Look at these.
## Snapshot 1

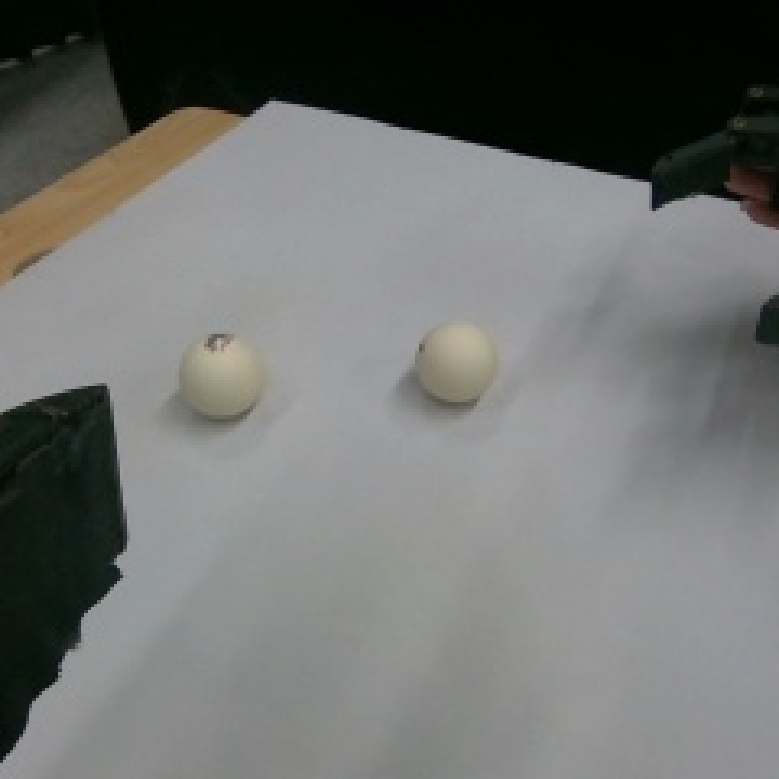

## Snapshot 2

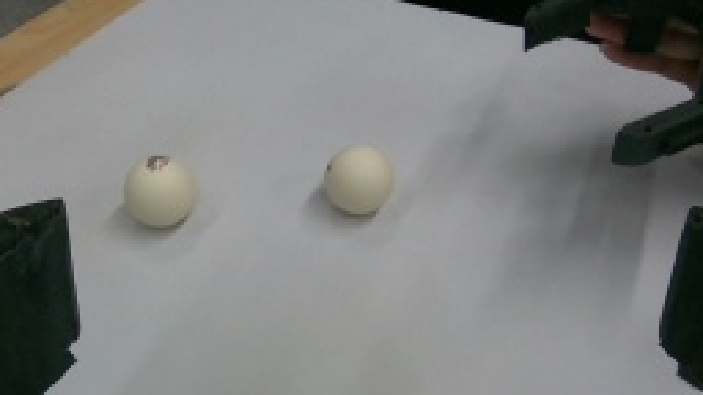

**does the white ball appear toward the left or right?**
Left

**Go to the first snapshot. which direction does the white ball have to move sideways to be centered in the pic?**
Right

